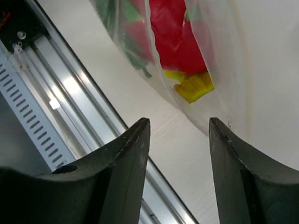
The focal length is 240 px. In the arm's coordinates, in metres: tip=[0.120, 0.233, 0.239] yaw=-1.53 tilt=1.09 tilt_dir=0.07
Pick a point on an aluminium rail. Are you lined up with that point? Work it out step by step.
Aluminium rail: at (61, 105)
Going straight down, the gripper lands at: (186, 133)
Error right in the image: about -0.202 m
Error up in the image: about 0.042 m
Image right, in the arm's axes = (cos(yaw), sin(yaw)) = (cos(-1.53), sin(-1.53)) = (0.041, -0.999)
Image up, in the arm's axes = (-sin(yaw), cos(yaw)) = (0.999, 0.041)
Move = error right * image right + error up * image up = -0.202 * (0.041, -0.999) + 0.042 * (0.999, 0.041) = (0.034, 0.204) m
New position = tip + move = (0.120, 0.233) + (0.034, 0.204) = (0.154, 0.437) m
Distance to move = sqrt(0.034^2 + 0.204^2) = 0.207 m
Lined up (within 0.02 m)? 0.207 >= 0.02, so no
